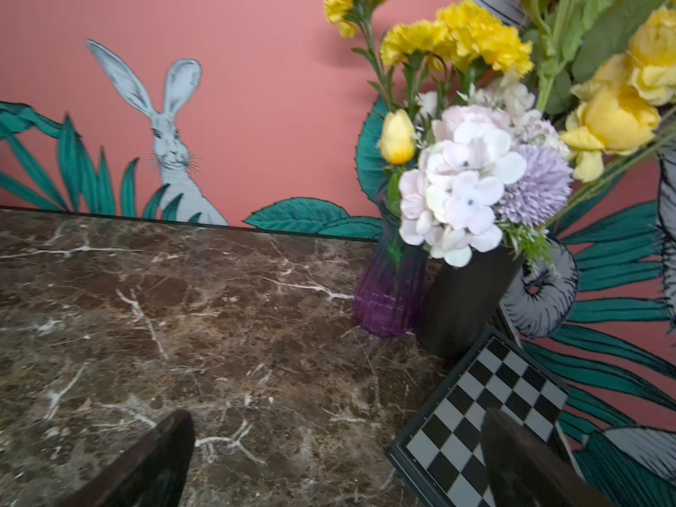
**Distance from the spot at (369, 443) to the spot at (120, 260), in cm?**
They're about 51.5 centimetres apart.

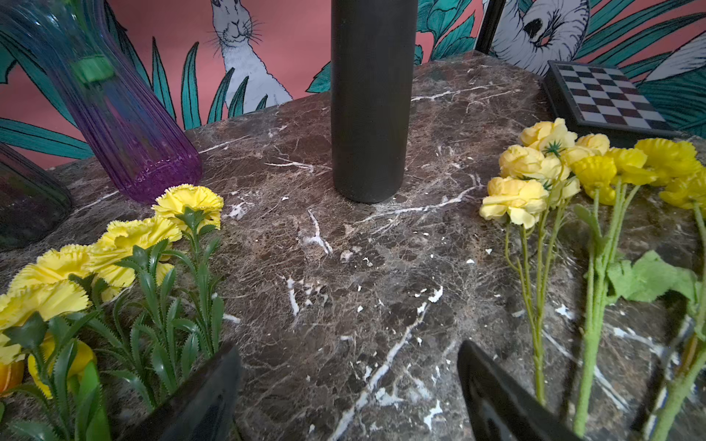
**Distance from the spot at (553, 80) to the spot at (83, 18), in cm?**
They're about 69.9 centimetres apart.

